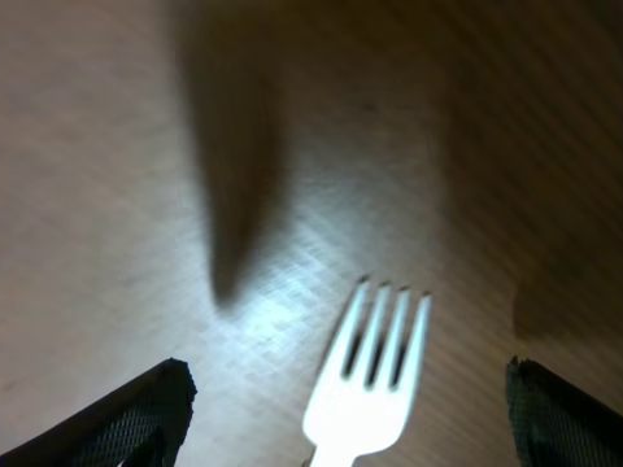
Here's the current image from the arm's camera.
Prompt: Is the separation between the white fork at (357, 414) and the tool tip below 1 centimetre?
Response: No.

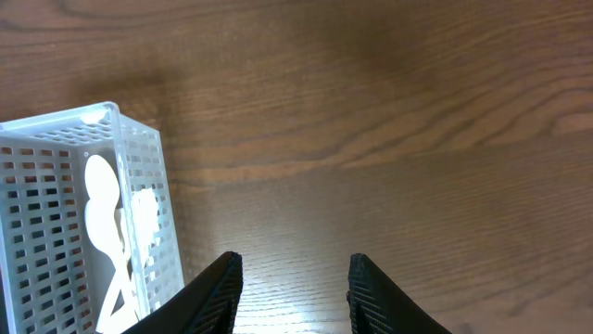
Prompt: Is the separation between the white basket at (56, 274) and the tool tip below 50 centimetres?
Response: Yes.

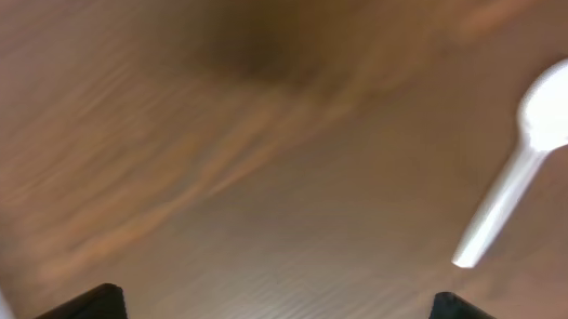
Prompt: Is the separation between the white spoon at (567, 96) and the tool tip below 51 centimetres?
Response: Yes.

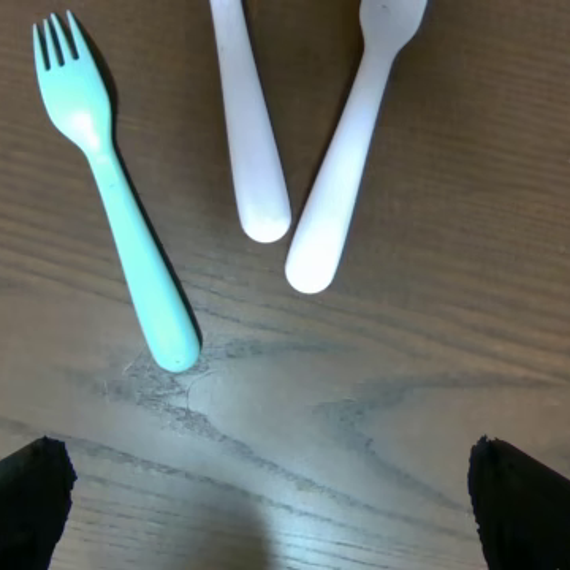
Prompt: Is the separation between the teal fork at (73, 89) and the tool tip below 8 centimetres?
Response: No.

